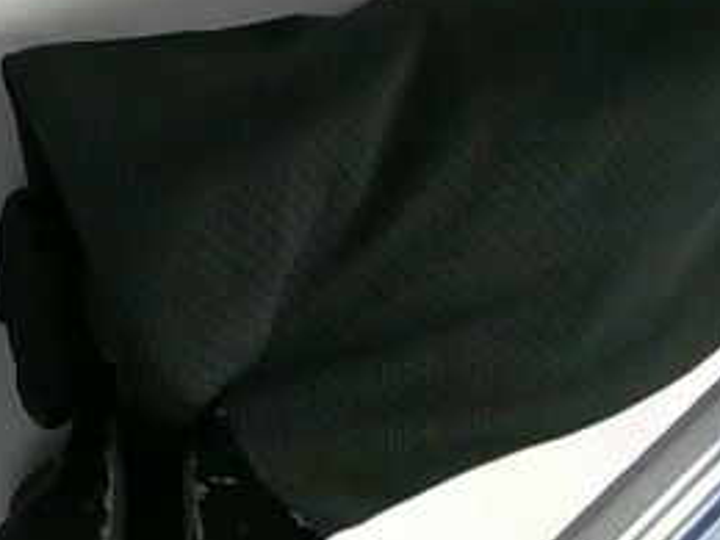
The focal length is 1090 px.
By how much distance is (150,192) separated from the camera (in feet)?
0.376

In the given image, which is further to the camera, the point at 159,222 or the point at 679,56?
the point at 679,56

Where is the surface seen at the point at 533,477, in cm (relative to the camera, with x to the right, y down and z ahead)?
(4.6, 5.6, 30.3)

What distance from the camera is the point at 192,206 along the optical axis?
0.117 m

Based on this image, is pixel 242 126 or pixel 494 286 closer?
pixel 242 126

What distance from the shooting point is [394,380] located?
0.513 ft

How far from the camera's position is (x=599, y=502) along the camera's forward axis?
368 millimetres

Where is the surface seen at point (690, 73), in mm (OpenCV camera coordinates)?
(47, -29, 167)

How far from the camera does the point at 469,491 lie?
275mm

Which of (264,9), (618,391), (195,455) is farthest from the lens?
(618,391)

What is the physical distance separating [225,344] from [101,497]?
29mm

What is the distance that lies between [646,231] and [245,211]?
7.8 centimetres

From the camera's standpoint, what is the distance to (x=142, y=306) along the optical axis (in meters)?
0.116

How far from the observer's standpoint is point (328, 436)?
152 millimetres

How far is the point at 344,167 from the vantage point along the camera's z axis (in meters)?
0.132

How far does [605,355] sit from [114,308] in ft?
0.322

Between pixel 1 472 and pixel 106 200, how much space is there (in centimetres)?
5.1

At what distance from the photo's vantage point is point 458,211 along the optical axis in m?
0.147

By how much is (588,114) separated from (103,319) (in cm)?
7.6

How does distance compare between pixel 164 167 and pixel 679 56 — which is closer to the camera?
pixel 164 167

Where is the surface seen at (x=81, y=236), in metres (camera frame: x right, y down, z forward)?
(-0.030, -0.004, 0.113)

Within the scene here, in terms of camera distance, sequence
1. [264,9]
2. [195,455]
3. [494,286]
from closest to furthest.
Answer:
[195,455]
[264,9]
[494,286]
